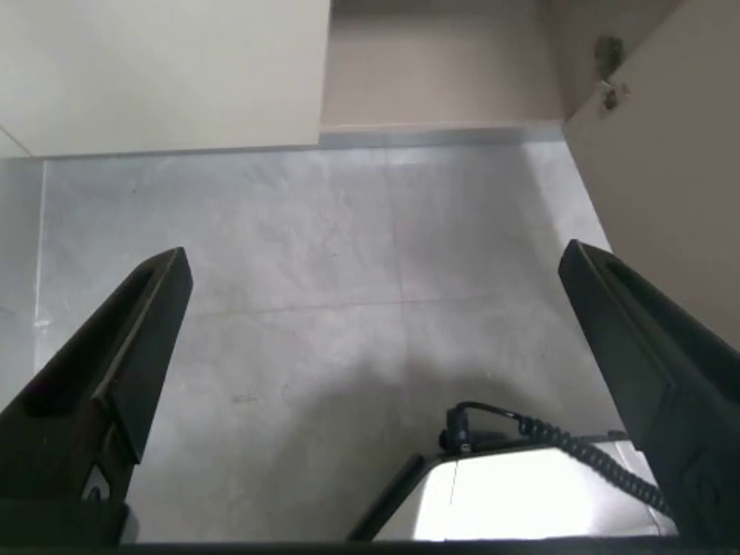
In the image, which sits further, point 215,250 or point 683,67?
point 215,250

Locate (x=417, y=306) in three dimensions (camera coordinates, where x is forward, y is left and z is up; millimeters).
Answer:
(793, -72, -45)

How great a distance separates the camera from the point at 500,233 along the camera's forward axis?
848 millimetres

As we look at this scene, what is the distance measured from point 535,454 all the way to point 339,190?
0.491 metres

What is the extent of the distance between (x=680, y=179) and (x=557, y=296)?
27.3 cm

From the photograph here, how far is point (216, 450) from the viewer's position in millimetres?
693

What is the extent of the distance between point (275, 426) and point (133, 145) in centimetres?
43.1

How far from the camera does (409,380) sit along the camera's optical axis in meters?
0.759

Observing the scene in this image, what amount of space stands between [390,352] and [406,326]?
0.048 meters

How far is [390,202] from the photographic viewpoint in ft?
2.724

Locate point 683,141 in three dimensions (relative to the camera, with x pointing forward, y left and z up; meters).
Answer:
(0.593, -0.355, 0.155)

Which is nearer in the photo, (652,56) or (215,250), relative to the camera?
(652,56)

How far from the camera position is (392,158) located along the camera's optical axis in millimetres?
850

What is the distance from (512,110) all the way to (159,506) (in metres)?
0.742

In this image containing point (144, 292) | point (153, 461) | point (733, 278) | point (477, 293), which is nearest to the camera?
point (144, 292)

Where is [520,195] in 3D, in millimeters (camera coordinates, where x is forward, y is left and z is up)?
(872, -253, 139)

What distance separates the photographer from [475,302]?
0.808 m

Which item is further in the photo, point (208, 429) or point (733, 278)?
point (208, 429)

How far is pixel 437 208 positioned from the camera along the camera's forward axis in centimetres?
84.1

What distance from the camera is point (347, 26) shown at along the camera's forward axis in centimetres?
73.0

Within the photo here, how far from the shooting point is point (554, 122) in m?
0.751

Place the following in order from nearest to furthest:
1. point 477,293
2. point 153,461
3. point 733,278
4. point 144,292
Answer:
point 144,292, point 733,278, point 153,461, point 477,293

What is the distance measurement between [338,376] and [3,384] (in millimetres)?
439
